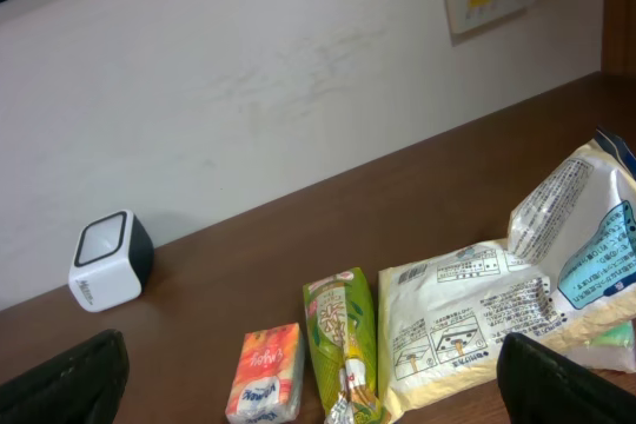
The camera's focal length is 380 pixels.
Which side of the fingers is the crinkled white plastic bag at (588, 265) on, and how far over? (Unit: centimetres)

14.3 centimetres right

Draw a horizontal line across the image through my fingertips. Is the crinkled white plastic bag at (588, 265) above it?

yes

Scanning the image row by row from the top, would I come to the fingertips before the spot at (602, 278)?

no

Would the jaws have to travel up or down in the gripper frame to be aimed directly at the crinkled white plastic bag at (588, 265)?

down

